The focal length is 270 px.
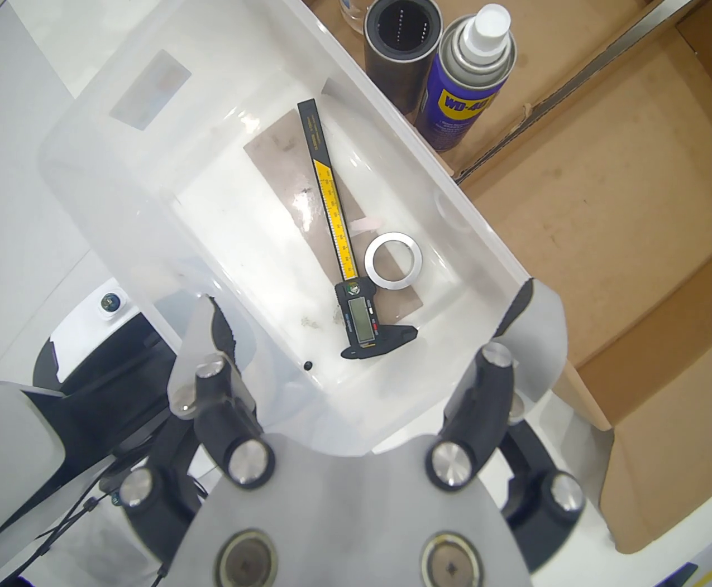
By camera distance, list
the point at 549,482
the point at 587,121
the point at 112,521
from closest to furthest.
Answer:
the point at 549,482 → the point at 587,121 → the point at 112,521

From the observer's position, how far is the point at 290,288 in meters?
0.255

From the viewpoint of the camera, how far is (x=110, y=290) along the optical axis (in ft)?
2.123

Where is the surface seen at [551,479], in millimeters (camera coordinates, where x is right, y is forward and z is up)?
(49, 66, -47)

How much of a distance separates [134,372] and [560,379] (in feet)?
3.058

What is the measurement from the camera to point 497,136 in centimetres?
22.0

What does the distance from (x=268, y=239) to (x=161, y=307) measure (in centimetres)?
10.7

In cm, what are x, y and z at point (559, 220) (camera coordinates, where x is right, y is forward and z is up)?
(18.1, 23.0, 6.5)

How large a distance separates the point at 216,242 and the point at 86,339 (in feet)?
2.409

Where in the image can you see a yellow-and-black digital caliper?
(327, 195)

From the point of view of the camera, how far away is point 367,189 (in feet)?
0.772

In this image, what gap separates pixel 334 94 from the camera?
0.202m

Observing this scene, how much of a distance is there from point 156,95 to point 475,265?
262 millimetres

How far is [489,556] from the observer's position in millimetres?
46

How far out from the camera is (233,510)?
0.171 feet

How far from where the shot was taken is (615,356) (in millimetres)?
230

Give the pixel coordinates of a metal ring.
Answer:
(392, 260)

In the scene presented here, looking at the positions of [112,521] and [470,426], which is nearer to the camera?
[470,426]

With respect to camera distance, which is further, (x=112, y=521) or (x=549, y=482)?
(x=112, y=521)
